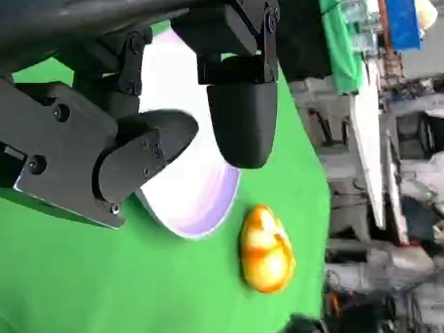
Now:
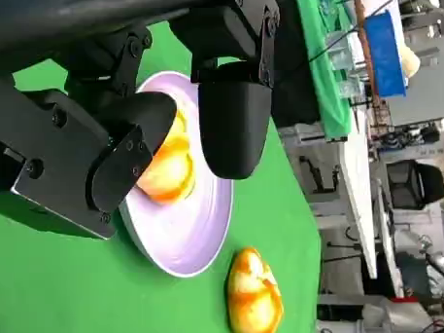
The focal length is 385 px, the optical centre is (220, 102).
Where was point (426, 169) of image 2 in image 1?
[436, 121]
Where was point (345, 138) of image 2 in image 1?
[356, 92]
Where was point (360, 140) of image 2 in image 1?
[371, 93]
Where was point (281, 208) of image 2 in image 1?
[292, 164]
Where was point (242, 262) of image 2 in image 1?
[255, 219]
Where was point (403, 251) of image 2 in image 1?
[408, 196]
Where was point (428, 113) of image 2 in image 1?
[441, 65]
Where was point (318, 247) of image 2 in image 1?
[327, 200]
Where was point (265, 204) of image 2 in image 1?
[277, 161]
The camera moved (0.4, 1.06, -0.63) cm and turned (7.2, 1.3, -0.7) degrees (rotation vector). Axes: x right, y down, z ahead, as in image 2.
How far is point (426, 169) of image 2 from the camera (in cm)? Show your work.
In image 1: (436, 121)
Lens distortion: small
Corrected for the turn = (436, 121) rotated by (-7.2, -1.3, 0.7) degrees = (427, 172)
Shift in y = 172 - 169 = 3 px, too small to triangulate
Depth by eye ~ 306.7 cm
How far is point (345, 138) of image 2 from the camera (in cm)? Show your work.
In image 1: (356, 92)
Lens distortion: small
Corrected for the turn = (356, 92) rotated by (-7.2, -1.3, 0.7) degrees = (347, 142)
Shift in y = 142 - 138 = 4 px, too small to triangulate
Depth by eye ~ 106.1 cm
